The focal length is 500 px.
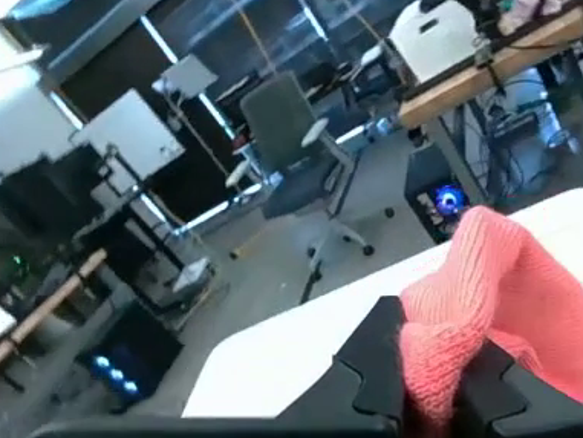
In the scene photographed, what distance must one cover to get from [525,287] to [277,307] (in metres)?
3.052

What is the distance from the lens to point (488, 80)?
5.229ft

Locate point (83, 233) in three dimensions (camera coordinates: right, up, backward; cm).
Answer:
(-153.0, -11.3, -395.2)

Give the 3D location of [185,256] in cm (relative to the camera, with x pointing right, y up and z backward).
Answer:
(-91.8, -33.8, -459.7)

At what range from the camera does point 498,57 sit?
1.579 meters

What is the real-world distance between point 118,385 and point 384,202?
6.848 ft

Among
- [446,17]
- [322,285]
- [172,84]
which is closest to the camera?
[446,17]

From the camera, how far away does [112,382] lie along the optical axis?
330.2 centimetres

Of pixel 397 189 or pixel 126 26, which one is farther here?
pixel 126 26

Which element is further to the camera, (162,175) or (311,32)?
(162,175)

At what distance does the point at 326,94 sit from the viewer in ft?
13.385

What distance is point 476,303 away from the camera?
82 mm

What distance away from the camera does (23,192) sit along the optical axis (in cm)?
377.4

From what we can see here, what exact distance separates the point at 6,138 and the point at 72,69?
0.849m

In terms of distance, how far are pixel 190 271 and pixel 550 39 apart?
338.8 cm

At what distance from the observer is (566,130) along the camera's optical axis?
2.395m

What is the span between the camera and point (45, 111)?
4836mm
